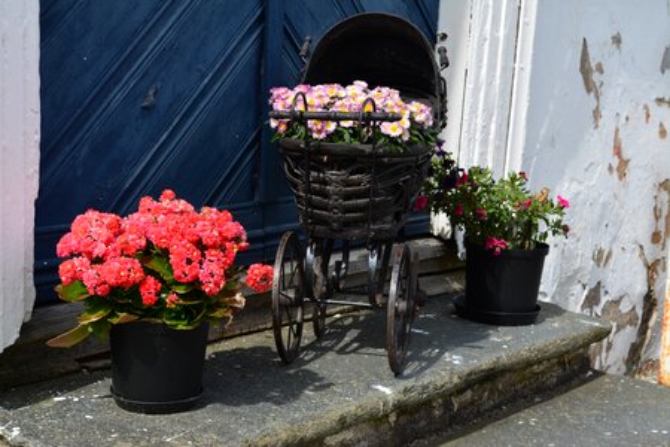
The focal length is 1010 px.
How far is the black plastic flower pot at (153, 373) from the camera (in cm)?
316.0
